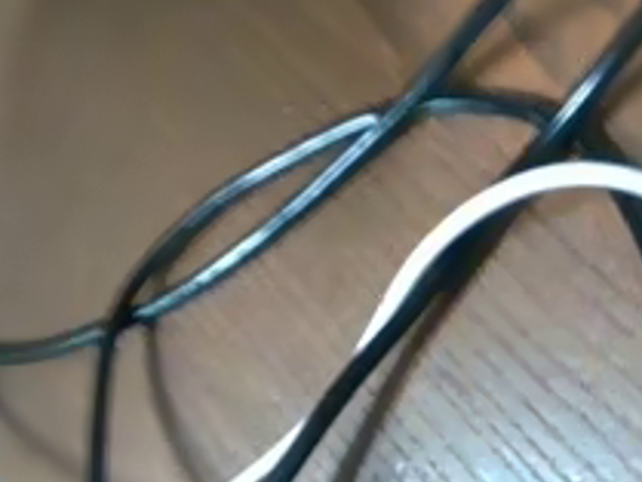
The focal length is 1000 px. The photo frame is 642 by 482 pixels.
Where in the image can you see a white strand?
(471,213)

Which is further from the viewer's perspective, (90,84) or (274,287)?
(90,84)

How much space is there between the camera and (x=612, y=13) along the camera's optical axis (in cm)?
17.5

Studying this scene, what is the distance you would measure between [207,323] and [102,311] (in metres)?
0.034

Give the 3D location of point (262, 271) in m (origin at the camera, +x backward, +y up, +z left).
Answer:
(-0.211, -0.007, 0.012)

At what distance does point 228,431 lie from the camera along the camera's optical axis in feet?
0.686

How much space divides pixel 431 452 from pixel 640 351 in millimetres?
43

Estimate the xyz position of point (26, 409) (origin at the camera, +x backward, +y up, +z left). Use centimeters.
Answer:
(-24.8, -4.2, 7.2)

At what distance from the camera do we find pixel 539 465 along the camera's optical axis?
0.168m

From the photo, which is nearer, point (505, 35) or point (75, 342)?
point (505, 35)

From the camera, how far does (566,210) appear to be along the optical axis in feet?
0.567

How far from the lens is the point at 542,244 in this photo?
6.87 inches

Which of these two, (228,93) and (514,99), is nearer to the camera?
(514,99)

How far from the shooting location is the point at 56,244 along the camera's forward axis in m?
0.252

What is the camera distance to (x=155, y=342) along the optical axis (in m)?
0.226

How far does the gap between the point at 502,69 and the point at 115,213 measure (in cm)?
10.3

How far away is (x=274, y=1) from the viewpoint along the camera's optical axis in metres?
0.223

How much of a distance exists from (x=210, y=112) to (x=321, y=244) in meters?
0.047
